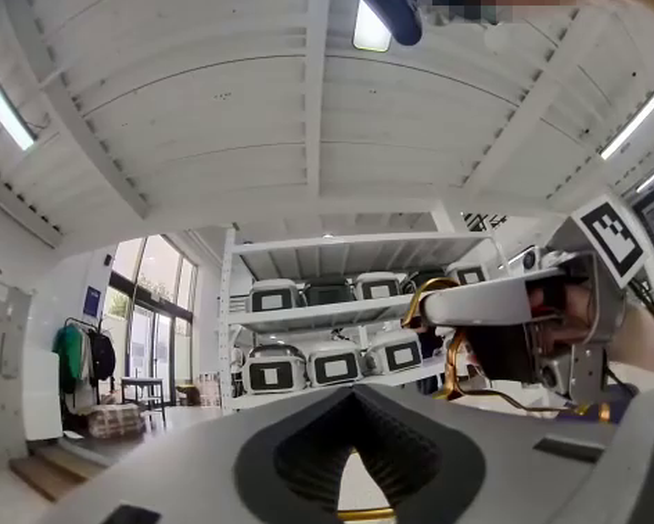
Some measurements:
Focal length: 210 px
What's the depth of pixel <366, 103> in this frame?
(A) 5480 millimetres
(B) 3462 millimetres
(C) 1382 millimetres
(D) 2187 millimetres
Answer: C
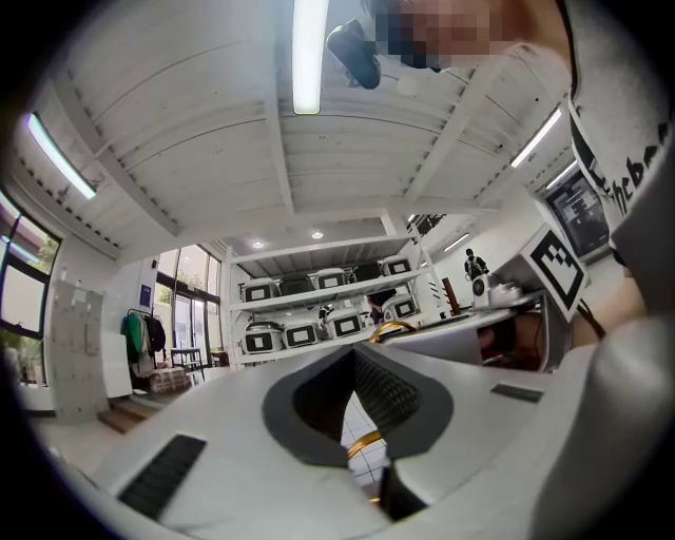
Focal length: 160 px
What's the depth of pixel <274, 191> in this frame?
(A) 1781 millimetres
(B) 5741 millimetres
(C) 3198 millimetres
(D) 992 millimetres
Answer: A
